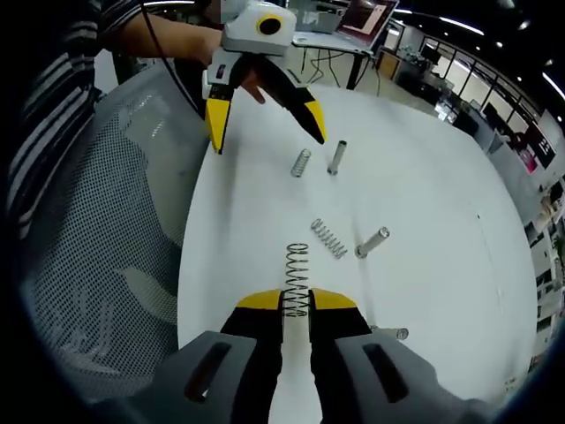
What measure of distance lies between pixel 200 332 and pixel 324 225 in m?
0.189

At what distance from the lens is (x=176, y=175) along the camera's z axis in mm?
236

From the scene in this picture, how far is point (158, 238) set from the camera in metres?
0.198

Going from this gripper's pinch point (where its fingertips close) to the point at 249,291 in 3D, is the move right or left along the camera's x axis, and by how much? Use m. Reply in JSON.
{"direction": "left", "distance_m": 0.045}

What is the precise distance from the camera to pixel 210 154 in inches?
10.96

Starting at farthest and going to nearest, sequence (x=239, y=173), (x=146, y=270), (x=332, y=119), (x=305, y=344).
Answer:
(x=332, y=119)
(x=239, y=173)
(x=146, y=270)
(x=305, y=344)

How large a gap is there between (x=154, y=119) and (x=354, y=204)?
1.028 feet

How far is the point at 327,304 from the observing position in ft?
0.282

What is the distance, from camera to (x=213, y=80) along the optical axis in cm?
13.5

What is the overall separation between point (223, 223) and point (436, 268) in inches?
12.02

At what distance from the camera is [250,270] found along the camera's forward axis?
18.8 centimetres

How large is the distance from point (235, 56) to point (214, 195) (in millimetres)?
175

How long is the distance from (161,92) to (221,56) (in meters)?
0.135

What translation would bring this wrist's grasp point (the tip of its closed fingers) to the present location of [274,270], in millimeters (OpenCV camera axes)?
(-20, 3, 66)

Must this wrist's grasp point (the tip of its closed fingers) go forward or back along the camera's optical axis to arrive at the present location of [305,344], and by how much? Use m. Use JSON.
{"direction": "forward", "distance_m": 0.025}

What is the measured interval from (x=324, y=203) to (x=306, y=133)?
0.158 metres

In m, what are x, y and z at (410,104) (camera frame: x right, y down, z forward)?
(2.360, -2.051, 2.687)

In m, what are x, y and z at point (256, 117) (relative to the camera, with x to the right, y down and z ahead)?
(-0.068, -0.190, 0.349)

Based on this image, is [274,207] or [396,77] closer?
[274,207]

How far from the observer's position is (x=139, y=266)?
16.3 centimetres

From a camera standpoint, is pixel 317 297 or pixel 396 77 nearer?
pixel 317 297

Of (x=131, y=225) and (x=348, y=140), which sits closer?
(x=131, y=225)

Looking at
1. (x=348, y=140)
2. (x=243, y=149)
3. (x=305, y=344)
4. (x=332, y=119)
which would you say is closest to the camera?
(x=305, y=344)

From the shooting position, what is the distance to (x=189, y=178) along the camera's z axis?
0.258 m

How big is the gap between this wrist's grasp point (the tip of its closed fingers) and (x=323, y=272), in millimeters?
77

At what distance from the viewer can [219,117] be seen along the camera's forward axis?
14.0 centimetres

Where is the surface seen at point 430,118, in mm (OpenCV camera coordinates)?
(570, -367, 533)
